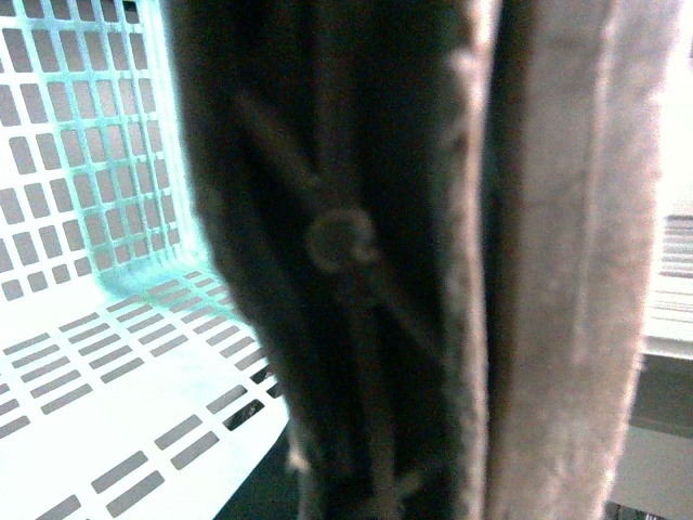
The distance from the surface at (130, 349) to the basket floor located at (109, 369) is 2 cm.
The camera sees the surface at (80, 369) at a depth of 24 cm.
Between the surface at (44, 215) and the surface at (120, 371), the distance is 11 cm.
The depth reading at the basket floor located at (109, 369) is 24 cm.
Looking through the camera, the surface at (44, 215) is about 26 cm away.
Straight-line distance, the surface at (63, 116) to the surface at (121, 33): 6 cm.
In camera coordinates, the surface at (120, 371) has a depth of 24 cm.
